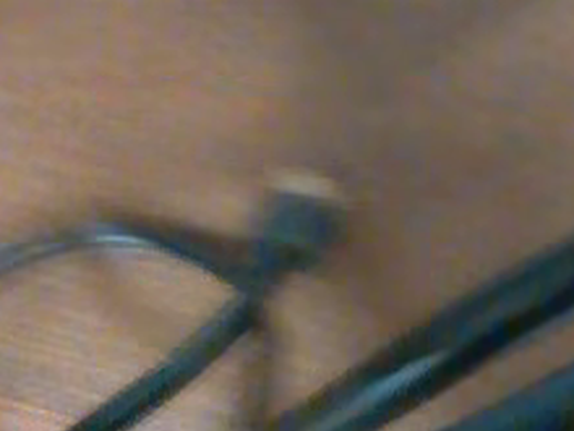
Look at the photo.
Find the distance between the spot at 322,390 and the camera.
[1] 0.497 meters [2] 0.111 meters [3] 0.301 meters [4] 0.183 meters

[4]

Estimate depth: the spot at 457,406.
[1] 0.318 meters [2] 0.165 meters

[2]

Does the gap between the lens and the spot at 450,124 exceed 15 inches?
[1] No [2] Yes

[1]

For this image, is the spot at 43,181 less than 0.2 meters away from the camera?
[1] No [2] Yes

[1]

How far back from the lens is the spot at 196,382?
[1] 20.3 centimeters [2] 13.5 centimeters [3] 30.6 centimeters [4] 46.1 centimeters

[1]

